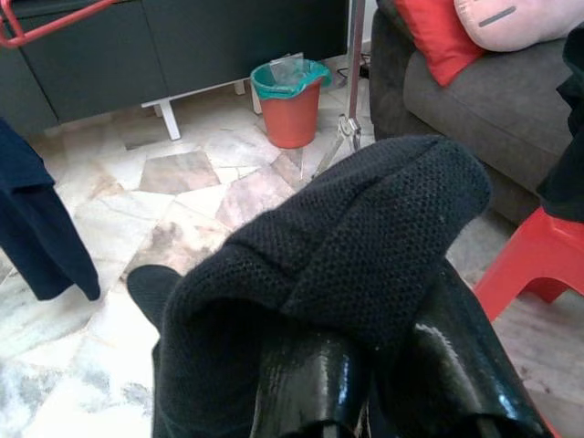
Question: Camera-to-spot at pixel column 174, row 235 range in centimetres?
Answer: That's 109.6 cm.

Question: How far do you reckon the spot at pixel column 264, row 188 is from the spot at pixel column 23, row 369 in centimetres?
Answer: Around 78.6 cm, point to point.

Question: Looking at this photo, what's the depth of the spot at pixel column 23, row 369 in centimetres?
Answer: Estimated at 82.6 cm.

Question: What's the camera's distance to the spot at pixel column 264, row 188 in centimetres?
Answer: Close to 122.8 cm.

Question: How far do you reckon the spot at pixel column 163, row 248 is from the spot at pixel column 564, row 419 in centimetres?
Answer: roughly 102.3 cm

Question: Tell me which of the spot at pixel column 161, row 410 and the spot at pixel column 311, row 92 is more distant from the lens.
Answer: Farther: the spot at pixel column 311, row 92

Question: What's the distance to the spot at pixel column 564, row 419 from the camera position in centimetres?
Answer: I'd estimate 73.7 cm.

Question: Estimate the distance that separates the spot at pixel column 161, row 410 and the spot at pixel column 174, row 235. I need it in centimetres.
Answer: ~105.8 cm

